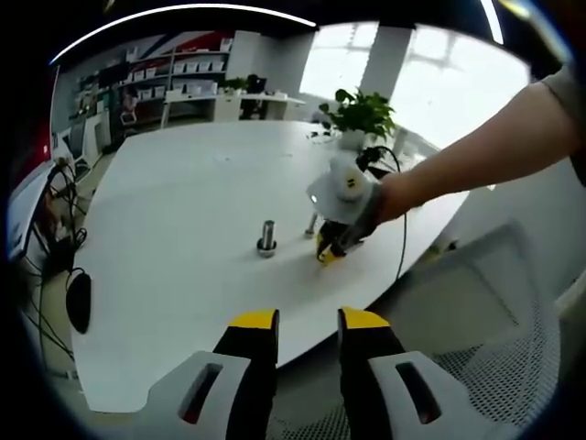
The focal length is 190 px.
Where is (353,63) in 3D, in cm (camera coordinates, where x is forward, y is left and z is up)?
(280.6, -97.9, 319.6)

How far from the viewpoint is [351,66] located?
2.871 metres

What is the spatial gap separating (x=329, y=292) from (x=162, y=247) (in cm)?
31.5

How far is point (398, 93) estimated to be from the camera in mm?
2460

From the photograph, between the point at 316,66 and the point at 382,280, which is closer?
the point at 382,280

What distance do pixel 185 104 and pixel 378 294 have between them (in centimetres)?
505.8

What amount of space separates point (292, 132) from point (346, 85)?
3.266 meters

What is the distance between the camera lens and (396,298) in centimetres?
33.3

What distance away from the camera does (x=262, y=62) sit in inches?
145.87

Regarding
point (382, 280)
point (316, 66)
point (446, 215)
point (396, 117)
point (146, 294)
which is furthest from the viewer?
point (316, 66)

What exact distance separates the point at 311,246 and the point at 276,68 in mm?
5637

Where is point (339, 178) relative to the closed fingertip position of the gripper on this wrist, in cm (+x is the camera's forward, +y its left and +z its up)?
(7.3, -3.8, 9.8)

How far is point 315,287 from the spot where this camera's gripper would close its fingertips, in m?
0.199

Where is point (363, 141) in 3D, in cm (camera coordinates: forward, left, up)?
(98.7, -33.2, 46.1)

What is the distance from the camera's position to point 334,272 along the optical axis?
0.347 metres

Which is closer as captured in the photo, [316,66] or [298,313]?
[298,313]

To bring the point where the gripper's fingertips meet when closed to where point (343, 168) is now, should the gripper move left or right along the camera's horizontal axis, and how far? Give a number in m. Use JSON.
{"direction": "right", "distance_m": 0.043}

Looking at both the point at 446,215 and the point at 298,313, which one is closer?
the point at 298,313

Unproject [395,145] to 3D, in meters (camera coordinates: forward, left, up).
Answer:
(1.111, -0.597, 0.519)

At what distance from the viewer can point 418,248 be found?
0.461m

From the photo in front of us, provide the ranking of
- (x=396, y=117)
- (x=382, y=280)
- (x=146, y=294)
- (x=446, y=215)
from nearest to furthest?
(x=146, y=294), (x=382, y=280), (x=446, y=215), (x=396, y=117)

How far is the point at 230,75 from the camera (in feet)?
11.737

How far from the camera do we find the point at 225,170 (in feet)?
1.785

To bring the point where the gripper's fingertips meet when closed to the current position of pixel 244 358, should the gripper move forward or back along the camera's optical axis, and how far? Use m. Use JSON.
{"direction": "back", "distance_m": 0.064}

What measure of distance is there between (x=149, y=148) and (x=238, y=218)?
63.7 centimetres

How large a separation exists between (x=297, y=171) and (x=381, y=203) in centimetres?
42.6

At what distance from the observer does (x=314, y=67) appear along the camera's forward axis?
3.400m
